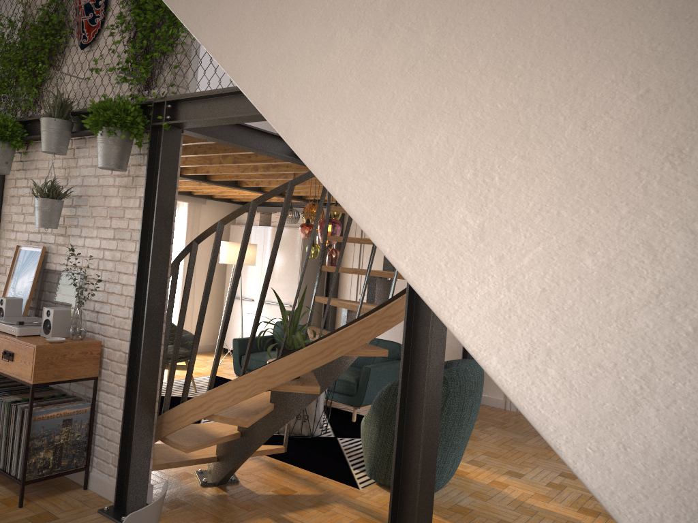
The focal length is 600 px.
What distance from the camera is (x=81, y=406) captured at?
12.7ft

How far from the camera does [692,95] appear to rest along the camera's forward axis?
0.39 meters

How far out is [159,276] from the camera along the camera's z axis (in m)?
3.65

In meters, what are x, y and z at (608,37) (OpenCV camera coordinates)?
(0.18, -0.14, 0.42)

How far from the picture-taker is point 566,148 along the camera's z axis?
0.43 m

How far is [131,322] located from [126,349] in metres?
0.27

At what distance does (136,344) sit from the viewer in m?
3.69

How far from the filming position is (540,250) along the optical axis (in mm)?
437

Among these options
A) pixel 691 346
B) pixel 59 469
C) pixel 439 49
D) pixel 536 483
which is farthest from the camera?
pixel 536 483

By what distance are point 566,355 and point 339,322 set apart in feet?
27.6

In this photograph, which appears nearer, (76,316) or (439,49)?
(439,49)

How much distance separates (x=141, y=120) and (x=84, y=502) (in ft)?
7.84

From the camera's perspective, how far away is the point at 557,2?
0.44 m

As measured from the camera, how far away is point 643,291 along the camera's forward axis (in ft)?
1.30

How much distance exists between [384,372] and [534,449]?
1.58 meters

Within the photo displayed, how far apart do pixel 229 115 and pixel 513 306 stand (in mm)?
3035

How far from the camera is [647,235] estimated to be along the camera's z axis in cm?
40

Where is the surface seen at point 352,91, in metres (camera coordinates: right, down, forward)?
(0.00, -0.13, 0.55)

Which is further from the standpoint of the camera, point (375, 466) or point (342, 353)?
point (375, 466)

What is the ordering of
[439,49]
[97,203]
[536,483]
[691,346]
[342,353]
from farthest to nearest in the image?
1. [536,483]
2. [97,203]
3. [342,353]
4. [439,49]
5. [691,346]

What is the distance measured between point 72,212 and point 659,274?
14.8ft

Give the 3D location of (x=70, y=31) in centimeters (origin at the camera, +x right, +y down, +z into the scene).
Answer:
(-207, -152, 449)

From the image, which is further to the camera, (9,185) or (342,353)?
(9,185)
